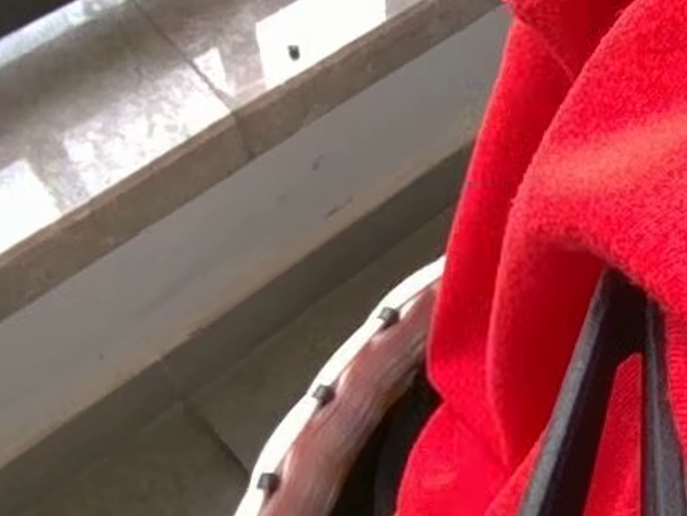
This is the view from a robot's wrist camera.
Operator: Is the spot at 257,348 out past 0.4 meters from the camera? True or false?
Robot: True
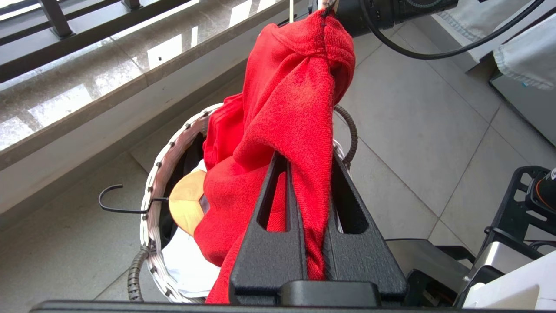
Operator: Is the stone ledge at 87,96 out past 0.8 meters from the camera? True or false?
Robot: False
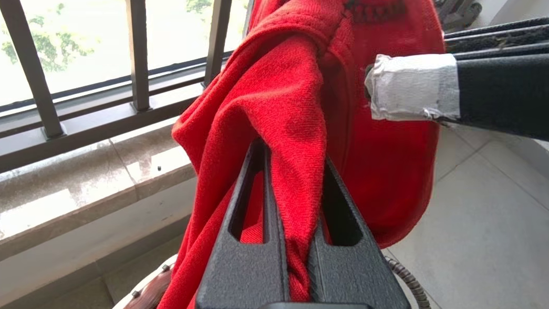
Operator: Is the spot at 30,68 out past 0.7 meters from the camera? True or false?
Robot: False
